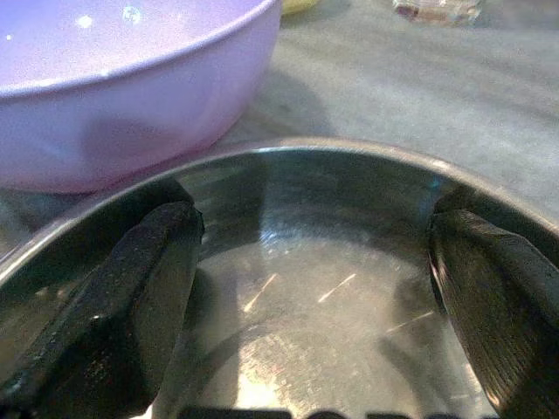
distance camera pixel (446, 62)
191 millimeters
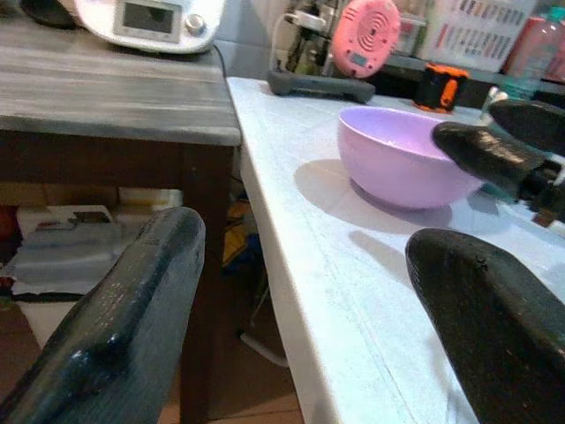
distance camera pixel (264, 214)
299 millimeters
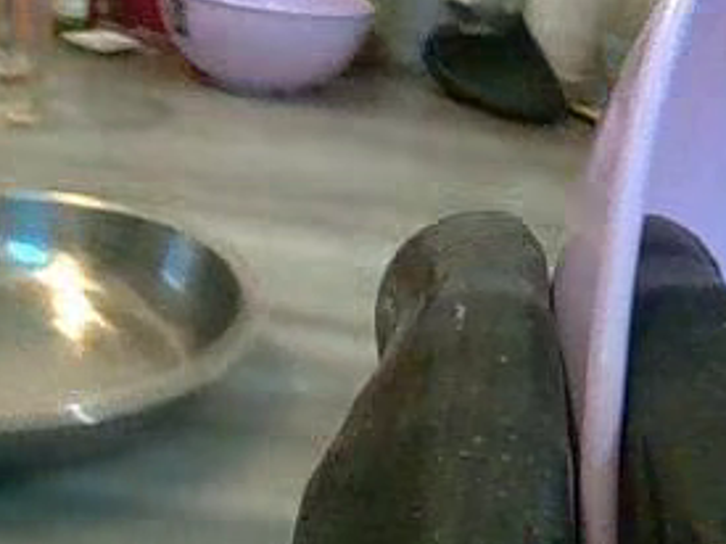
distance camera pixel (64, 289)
370 millimeters
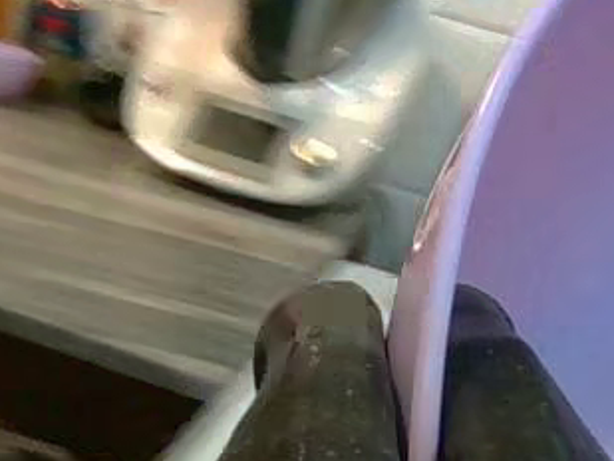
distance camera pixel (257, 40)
874 millimeters
